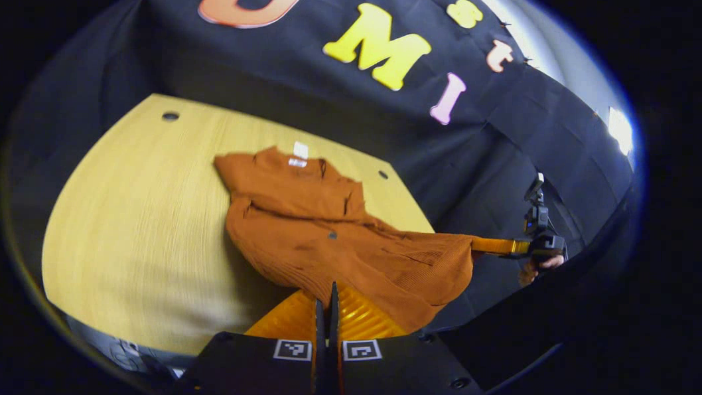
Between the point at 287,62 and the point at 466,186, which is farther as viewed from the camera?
the point at 466,186

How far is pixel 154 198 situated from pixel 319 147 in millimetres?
612

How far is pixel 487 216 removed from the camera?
1037 mm

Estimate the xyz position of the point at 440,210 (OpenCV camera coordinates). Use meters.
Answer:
(0.564, 0.094, 1.254)

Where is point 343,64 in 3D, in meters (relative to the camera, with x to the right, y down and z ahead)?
(-0.012, -0.498, 0.571)

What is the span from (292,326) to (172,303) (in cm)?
25.4

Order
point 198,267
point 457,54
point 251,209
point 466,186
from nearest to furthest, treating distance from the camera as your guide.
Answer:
point 198,267 → point 251,209 → point 457,54 → point 466,186

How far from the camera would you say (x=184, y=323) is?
171 millimetres

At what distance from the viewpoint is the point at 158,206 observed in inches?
10.30

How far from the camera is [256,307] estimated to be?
26.3 cm

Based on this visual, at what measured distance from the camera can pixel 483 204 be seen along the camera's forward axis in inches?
40.17

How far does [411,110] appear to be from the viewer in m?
0.81

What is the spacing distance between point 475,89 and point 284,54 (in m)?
0.88

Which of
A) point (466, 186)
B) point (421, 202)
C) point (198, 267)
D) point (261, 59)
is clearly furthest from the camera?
point (421, 202)

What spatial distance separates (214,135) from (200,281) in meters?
0.46

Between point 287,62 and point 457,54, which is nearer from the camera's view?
point 287,62

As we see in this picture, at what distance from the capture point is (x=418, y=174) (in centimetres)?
117.9

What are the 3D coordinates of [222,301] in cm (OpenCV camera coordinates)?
(-18.5, 17.8, 23.6)

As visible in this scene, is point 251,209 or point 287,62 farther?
point 287,62

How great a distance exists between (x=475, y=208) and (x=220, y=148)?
1.22 metres

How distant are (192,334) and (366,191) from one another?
67.3 cm

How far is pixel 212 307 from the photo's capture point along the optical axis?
0.720 feet

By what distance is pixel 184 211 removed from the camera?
295 millimetres
